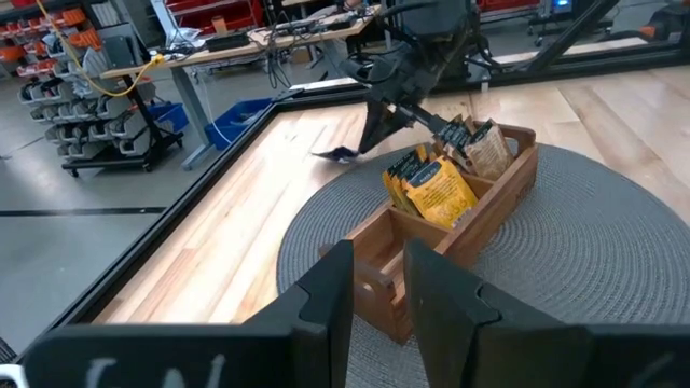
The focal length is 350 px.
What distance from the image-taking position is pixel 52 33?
7.199 ft

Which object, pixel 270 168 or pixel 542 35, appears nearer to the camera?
pixel 270 168

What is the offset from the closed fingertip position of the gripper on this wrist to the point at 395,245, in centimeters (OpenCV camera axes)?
(3.5, 2.7, 22.2)

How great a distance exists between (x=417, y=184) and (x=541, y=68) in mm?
450

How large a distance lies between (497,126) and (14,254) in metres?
2.865

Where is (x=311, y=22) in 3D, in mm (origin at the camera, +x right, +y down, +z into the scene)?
(-220, -1045, 2073)

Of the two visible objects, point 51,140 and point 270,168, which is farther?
point 51,140

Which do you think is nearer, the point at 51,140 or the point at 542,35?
the point at 51,140

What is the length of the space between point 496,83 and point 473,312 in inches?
25.69

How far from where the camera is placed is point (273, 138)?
0.641 metres

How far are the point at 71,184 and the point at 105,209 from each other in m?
0.790

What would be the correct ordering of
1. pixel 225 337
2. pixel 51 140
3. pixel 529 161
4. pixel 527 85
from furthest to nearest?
1. pixel 51 140
2. pixel 527 85
3. pixel 529 161
4. pixel 225 337

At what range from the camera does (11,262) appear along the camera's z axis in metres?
2.068

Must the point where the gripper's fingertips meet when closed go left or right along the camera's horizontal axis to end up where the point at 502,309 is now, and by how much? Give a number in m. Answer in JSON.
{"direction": "right", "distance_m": 0.018}

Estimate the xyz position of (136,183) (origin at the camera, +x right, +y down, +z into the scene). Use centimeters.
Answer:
(-160.2, -10.1, 262.5)

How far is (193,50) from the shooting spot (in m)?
2.175

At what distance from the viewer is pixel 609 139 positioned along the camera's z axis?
42.6 centimetres

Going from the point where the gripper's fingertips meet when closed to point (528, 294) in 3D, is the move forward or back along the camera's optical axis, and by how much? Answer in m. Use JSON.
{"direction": "forward", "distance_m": 0.164}

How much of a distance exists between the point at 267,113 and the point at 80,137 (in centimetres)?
277.7

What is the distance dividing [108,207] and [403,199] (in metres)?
2.701

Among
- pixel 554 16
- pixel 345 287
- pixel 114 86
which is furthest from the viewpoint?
pixel 554 16

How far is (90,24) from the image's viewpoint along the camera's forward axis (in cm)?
230.1

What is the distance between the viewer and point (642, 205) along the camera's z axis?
0.326 m

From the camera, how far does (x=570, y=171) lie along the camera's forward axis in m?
0.387

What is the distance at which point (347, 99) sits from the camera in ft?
2.334

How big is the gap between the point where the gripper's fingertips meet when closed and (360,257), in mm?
204

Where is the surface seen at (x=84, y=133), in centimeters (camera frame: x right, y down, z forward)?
(-206.2, -50.1, 270.4)
